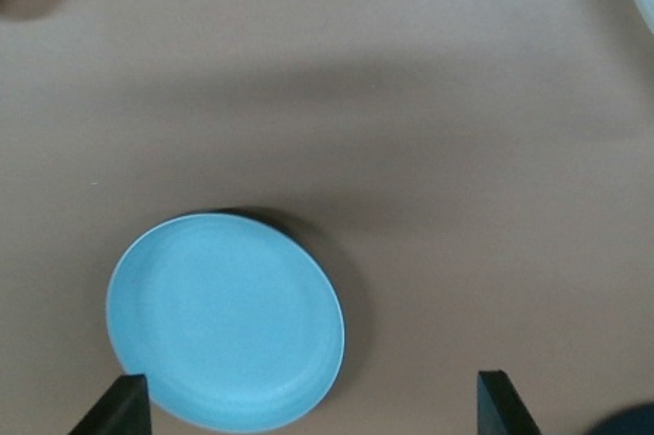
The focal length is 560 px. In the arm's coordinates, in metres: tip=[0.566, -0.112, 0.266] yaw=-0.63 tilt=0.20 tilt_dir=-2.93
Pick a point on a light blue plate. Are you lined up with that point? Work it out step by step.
Light blue plate: pixel (222, 310)
Spot straight below the gripper: (383, 159)
Offset right in the image ≈ -0.136 m
Offset up in the image ≈ -0.134 m
Image right, in the arm's axes = (cos(yaw), sin(yaw)) = (cos(-0.63), sin(-0.63)) = (0.808, -0.589)
Image up, in the arm's axes = (-sin(yaw), cos(yaw)) = (0.589, 0.808)
Move = offset right * image right + offset up * image up = -0.136 * (0.808, -0.589) + (-0.134) * (0.589, 0.808) = (-0.189, -0.028) m
Goal = tip + move = (0.566, -0.112) + (-0.189, -0.028) = (0.377, -0.140) m
Length of the move = sqrt((-0.189)^2 + (-0.028)^2) = 0.191 m
Lined up (within 0.02 m)? 0.191 >= 0.02, so no
